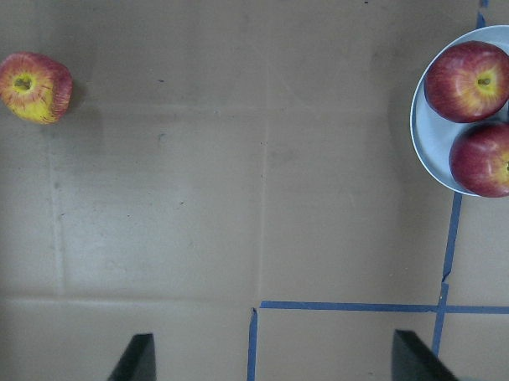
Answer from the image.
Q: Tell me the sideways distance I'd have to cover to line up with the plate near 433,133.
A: 20.4 cm to the right or so.
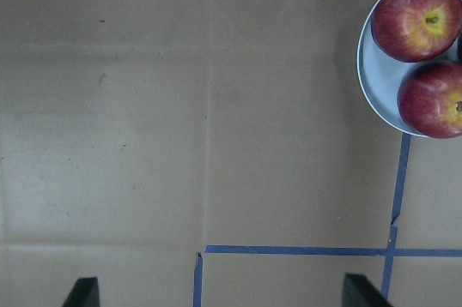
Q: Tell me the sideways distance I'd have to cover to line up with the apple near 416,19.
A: 19.9 cm to the right or so.
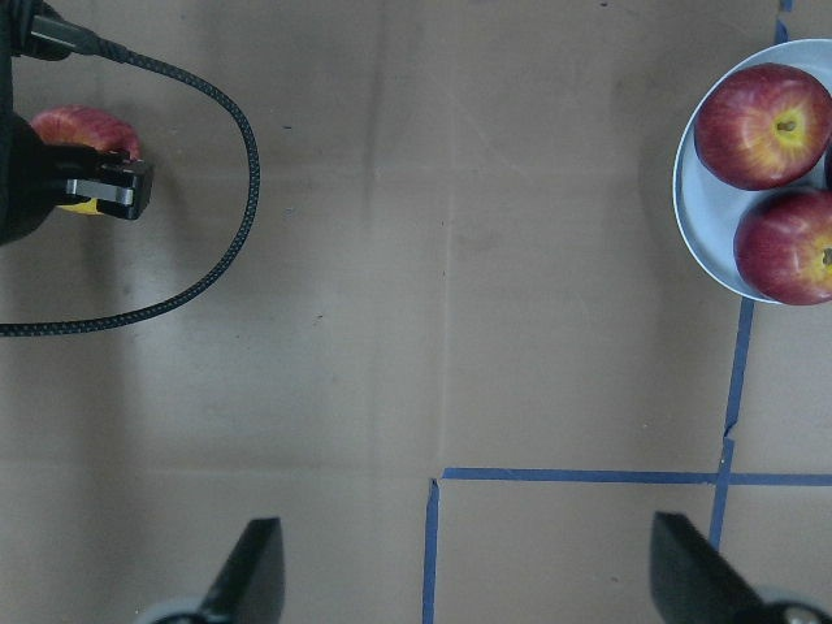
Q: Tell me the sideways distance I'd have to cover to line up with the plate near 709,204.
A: 19.9 cm to the right or so.
